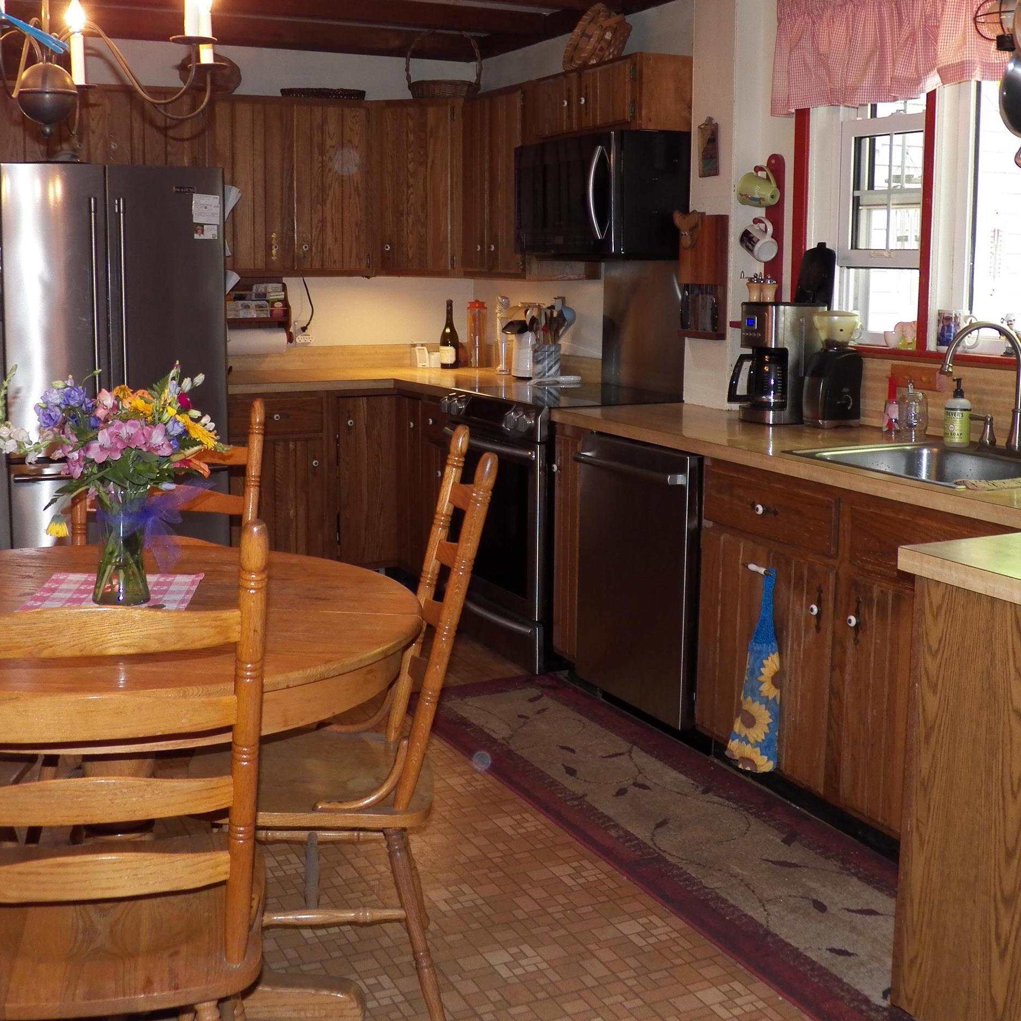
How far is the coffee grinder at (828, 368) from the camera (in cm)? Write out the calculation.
Edge pixels: (836, 310), (830, 427)
Real size ≈ 35.6 cm
Apparent size = √((836 - 830)² + (427 - 310)²) = 117 px
Focal length ≈ 1340 px
Distance = focal length · real size / apparent size = 1340 · 35.6 / 117 = 407.7 cm
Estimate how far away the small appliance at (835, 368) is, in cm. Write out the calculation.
Edge pixels: (836, 310), (830, 427)
Real size ≈ 35.7 cm
Apparent size = √((836 - 830)² + (427 - 310)²) = 117 px
Distance = focal length · real size / apparent size = 1340 · 35.7 / 117 = 408.9 cm
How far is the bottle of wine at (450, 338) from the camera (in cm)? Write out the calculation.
Edge pixels: (448, 299), (448, 368)
Real size ≈ 31.3 cm
Apparent size = 368 - 299 = 69 px
Distance = focal length · real size / apparent size = 1340 · 31.3 / 69 = 607.9 cm
